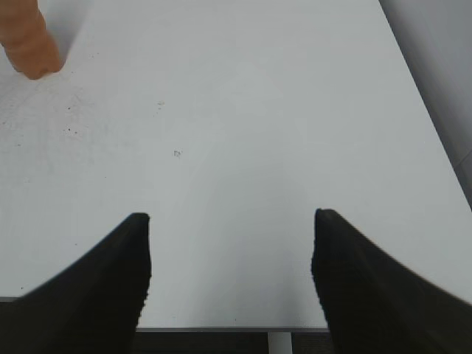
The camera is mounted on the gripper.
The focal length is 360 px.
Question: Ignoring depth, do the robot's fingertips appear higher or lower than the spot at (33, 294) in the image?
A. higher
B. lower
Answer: A

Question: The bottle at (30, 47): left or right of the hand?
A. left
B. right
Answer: A

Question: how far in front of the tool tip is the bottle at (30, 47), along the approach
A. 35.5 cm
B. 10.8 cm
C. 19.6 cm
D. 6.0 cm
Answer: A

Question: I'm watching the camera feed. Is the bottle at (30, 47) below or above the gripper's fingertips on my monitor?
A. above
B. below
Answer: A

